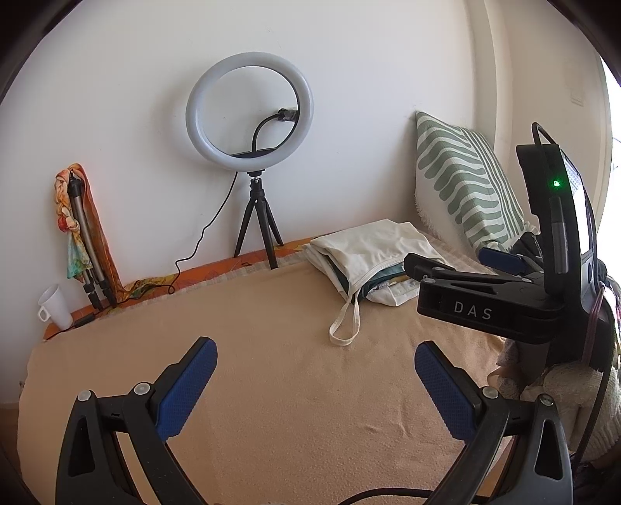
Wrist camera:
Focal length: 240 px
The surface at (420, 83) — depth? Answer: 58.6 cm
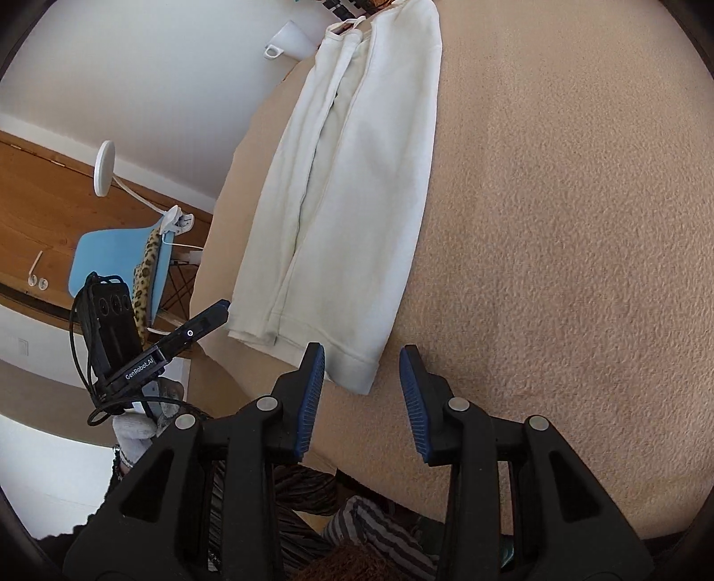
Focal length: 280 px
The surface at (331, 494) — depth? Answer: 39.8 cm
